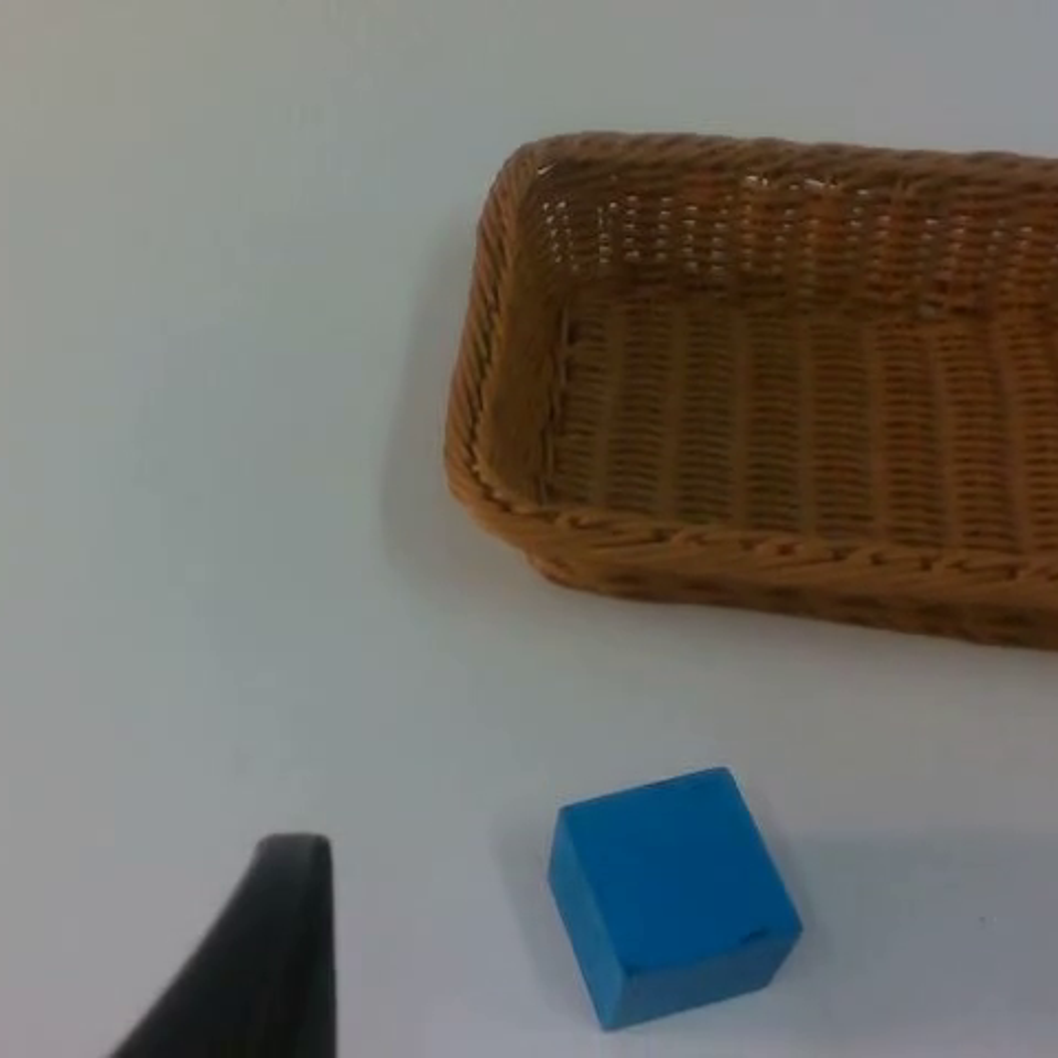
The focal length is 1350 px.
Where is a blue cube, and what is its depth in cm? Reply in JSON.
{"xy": [671, 893], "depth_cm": 35.8}
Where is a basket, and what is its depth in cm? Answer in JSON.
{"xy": [505, 472], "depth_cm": 44.1}
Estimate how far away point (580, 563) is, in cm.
45.1
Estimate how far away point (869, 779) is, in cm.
42.8
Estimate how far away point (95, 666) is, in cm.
46.1
